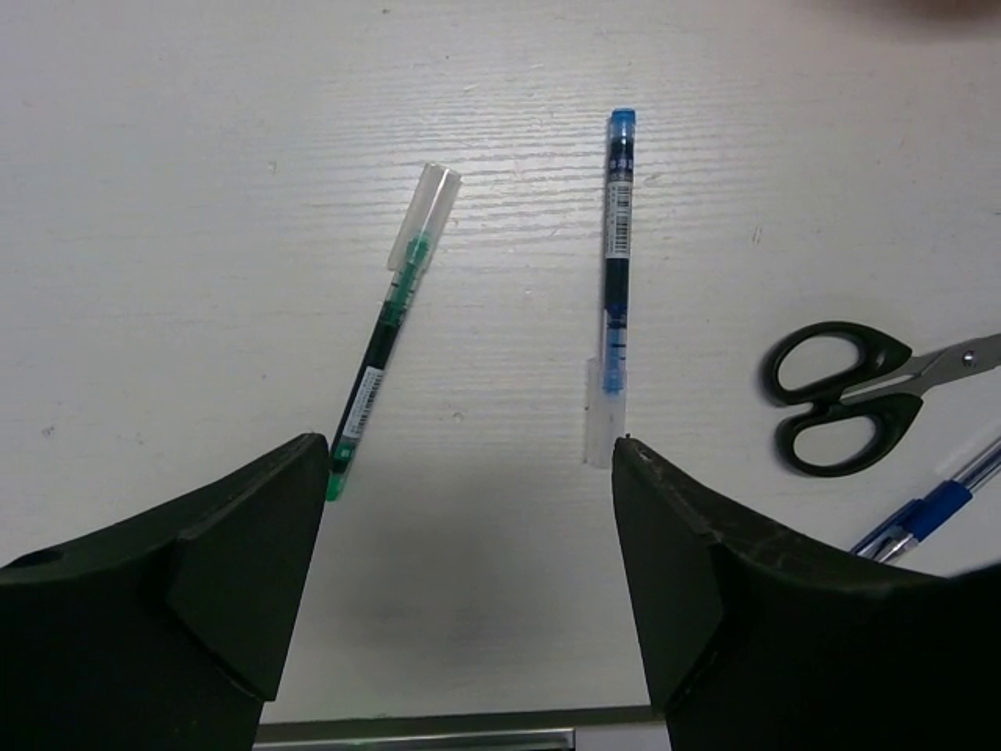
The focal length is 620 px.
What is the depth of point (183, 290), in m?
0.25
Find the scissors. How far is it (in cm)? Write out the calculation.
Pixel: (881, 390)
Edges: (881, 332), (881, 459)
Span in pixels = 459 - 332 = 127 px
Actual span ≈ 5.3 cm
Distance = focal length × actual span / span in pixels = 620 × 5.3 / 127 = 25.9 cm
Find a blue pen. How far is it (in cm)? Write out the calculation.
Pixel: (606, 371)
Edges: (603, 467), (617, 110)
Span in pixels = √((617 - 603)² + (467 - 110)²) = 357 px
Actual span ≈ 14.3 cm
Distance = focal length × actual span / span in pixels = 620 × 14.3 / 357 = 24.8 cm
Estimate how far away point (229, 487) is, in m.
0.11
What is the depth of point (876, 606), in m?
0.05
